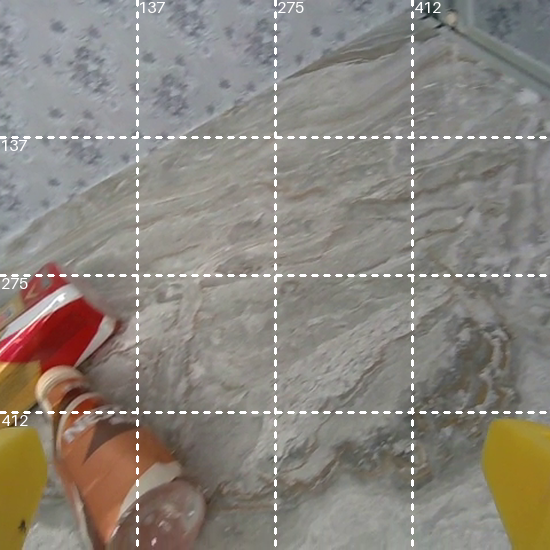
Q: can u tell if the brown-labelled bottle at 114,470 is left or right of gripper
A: left
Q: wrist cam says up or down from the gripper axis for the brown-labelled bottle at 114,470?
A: down
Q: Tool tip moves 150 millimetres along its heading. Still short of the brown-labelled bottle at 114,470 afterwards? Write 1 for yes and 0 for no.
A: 0
